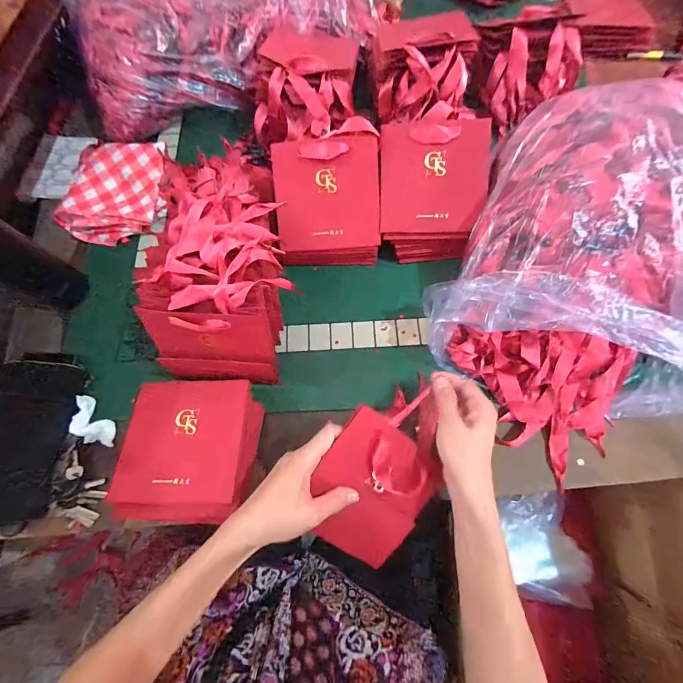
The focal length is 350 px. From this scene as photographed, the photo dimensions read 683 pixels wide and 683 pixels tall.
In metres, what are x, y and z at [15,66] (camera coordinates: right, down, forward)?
(-0.447, -0.377, 0.482)

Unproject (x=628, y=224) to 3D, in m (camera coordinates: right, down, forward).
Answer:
(0.290, -0.118, 0.355)

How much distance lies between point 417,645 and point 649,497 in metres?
0.47

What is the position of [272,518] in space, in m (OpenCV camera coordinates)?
(-0.063, 0.161, 0.320)

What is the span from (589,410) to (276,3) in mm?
744

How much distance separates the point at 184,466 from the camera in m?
0.40

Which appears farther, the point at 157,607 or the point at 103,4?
the point at 103,4

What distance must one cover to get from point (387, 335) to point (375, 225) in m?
0.15

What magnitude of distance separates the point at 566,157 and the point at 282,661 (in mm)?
626

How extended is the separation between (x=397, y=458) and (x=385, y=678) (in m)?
0.26

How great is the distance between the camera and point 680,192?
1.143 ft

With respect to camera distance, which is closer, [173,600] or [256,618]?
[173,600]

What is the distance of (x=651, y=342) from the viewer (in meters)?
0.34

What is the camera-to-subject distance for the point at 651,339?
13.25 inches

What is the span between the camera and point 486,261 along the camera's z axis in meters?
0.42

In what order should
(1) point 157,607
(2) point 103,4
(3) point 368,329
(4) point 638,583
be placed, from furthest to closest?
1. (4) point 638,583
2. (2) point 103,4
3. (3) point 368,329
4. (1) point 157,607

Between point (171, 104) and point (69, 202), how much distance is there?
22.8 cm

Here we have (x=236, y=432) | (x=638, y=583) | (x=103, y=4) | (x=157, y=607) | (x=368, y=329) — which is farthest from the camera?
(x=638, y=583)

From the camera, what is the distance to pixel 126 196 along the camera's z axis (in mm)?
557

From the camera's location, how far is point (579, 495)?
74.0 cm

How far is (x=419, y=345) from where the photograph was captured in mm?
476

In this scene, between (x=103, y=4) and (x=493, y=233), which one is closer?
(x=493, y=233)

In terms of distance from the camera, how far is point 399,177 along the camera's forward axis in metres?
0.47
